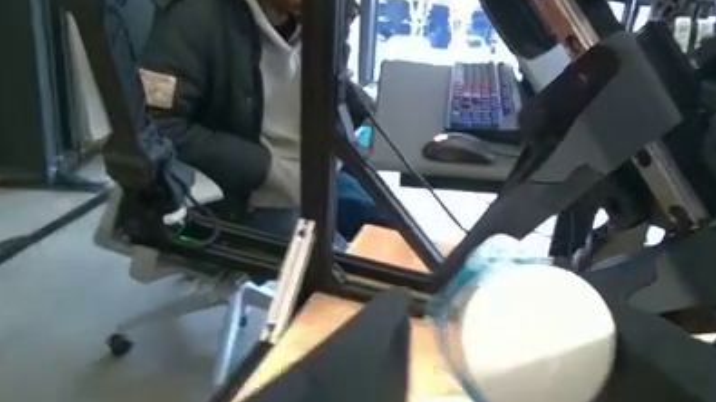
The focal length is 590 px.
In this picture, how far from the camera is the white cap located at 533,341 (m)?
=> 0.08 meters
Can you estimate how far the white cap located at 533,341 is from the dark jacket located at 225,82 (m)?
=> 1.35 meters
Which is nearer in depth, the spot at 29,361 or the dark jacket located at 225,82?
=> the dark jacket located at 225,82
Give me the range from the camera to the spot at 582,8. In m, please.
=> 0.17 meters
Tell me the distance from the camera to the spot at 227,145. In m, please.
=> 1.35 meters
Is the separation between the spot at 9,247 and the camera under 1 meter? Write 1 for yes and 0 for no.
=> 0
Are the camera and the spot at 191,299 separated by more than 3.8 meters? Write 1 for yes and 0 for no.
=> 0
